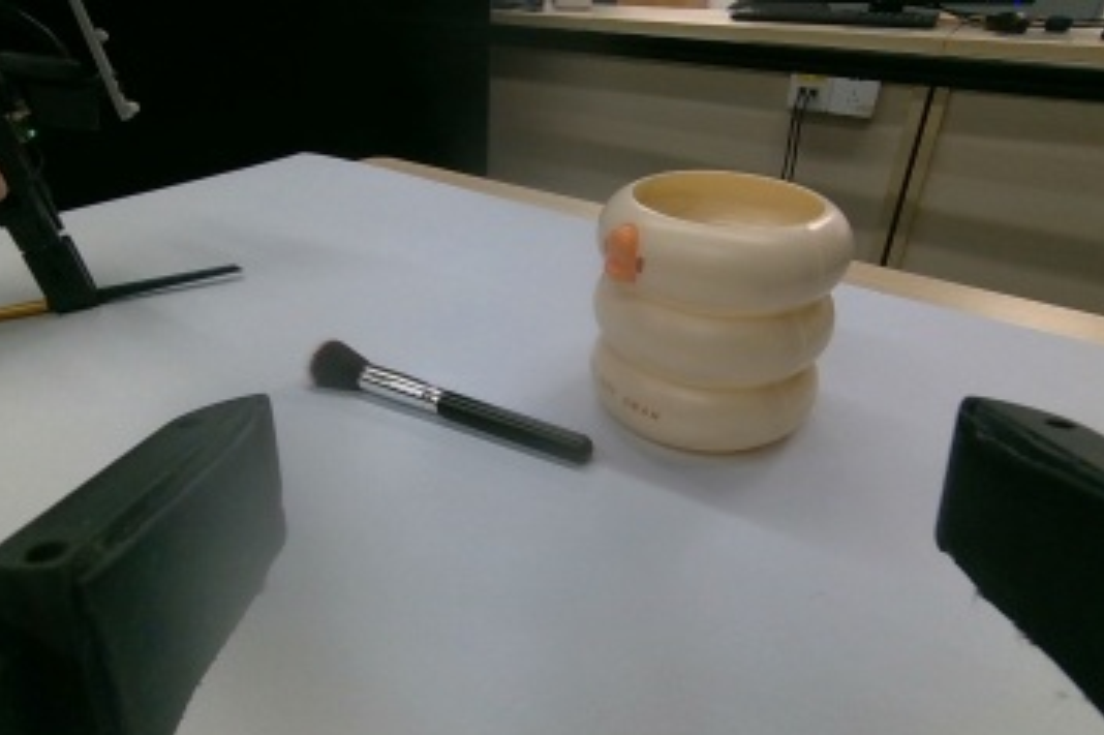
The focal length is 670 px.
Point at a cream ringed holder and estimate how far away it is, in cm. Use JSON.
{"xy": [714, 302], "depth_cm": 24.6}
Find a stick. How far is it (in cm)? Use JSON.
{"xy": [172, 280], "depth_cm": 42.0}
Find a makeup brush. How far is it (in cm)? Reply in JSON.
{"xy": [445, 407], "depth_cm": 30.1}
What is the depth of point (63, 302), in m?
0.386
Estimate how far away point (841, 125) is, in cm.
137.7
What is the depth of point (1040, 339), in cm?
38.1
